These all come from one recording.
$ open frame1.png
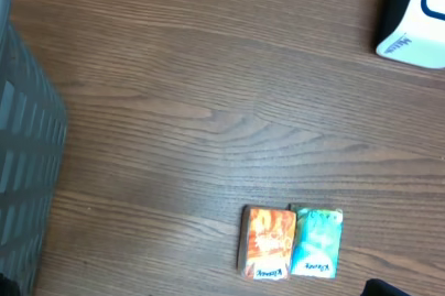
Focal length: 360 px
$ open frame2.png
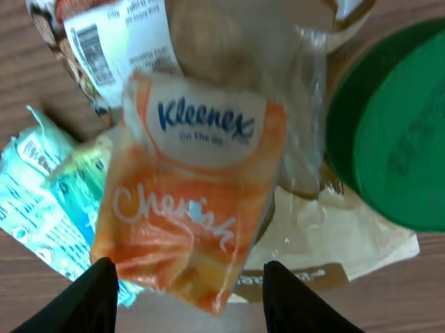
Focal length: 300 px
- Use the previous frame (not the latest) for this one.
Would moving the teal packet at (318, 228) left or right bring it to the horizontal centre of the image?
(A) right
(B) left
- (B) left
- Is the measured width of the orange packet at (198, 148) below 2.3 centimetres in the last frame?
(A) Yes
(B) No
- (B) No
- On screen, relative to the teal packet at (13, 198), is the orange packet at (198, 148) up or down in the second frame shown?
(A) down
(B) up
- (B) up
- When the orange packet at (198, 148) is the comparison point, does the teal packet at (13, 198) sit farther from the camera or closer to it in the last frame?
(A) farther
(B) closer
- (A) farther
